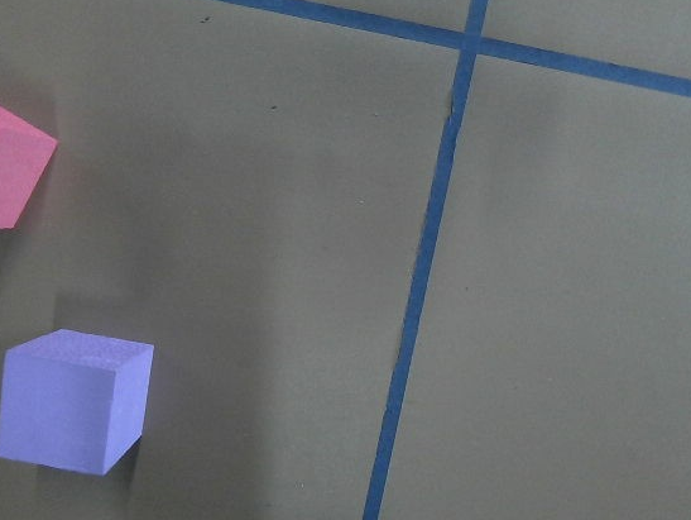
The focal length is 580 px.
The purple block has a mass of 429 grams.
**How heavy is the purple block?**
The purple block has a mass of 429 grams.

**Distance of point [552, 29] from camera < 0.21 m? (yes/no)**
no

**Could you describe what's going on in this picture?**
Two blocks, one pink and one purple, sit on a plain grey surface at the left side of the view. Strips of blue tape cross near the top, and much of the surface is empty apart from a few small specks. The pink block is partly cut off by the edge of the photo.

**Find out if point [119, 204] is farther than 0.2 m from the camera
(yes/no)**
yes

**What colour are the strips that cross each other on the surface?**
Blue

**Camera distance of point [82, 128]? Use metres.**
0.361 m

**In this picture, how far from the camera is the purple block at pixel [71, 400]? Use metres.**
0.314 m

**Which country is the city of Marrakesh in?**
Morocco

